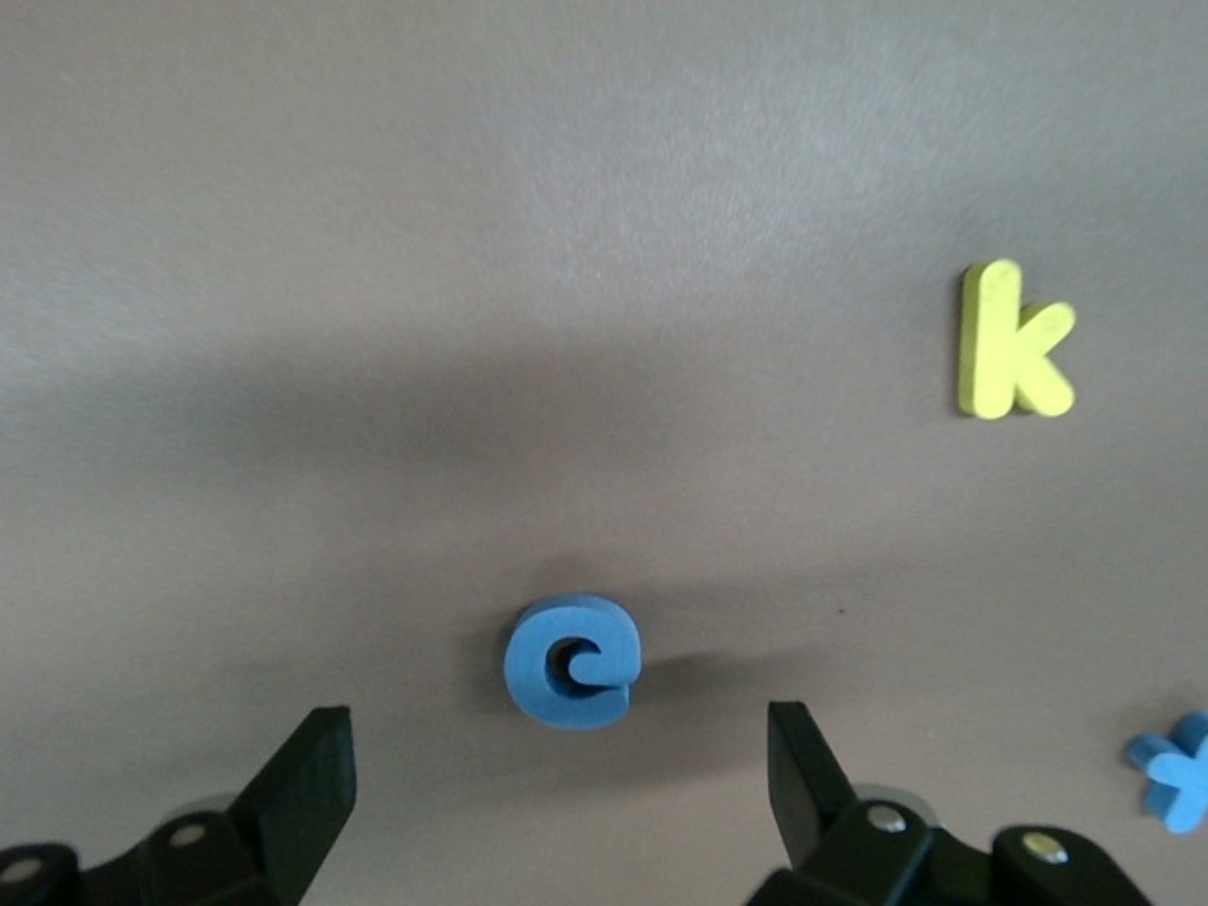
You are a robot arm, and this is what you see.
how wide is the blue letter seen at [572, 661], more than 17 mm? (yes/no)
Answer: yes
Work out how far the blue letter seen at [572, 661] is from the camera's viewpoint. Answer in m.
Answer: 0.168 m
